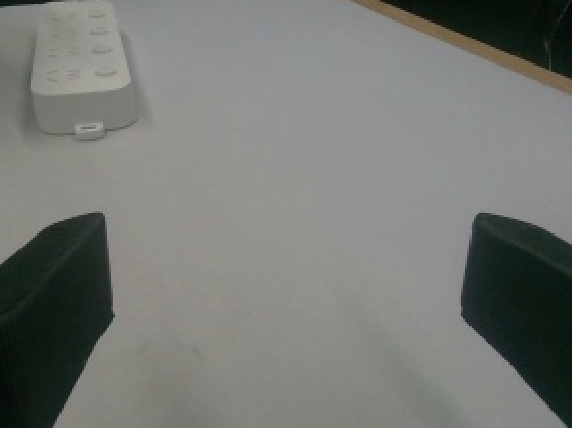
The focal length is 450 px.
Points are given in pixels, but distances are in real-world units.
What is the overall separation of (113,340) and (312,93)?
0.279m

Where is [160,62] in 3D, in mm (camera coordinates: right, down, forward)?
(-118, -143, 407)

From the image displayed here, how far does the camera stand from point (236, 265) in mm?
229

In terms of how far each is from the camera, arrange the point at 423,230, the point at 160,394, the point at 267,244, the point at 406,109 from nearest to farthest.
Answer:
the point at 160,394 → the point at 267,244 → the point at 423,230 → the point at 406,109

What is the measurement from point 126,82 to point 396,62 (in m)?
0.290

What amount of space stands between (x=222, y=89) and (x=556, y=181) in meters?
0.262

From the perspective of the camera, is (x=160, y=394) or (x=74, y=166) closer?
(x=160, y=394)

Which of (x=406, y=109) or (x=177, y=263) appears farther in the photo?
(x=406, y=109)

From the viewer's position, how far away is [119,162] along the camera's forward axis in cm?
28.1

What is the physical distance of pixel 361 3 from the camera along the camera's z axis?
2.156ft

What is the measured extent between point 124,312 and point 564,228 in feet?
0.857

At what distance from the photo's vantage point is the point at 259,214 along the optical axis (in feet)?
0.857

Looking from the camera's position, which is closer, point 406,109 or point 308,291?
point 308,291

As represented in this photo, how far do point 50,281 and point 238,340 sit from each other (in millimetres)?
138

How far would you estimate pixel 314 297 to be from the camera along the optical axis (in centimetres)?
22.0

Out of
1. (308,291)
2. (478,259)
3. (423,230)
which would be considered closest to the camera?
(478,259)

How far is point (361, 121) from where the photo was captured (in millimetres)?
364

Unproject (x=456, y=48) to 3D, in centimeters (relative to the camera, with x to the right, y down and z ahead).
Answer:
(19.3, -19.1, 52.8)

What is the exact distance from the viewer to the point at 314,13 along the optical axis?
0.579 metres

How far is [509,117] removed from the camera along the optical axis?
0.401m

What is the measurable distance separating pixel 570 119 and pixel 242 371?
378 millimetres

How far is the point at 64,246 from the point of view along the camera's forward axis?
75mm

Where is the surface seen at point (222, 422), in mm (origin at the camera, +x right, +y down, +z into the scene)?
(-24, 79, 167)
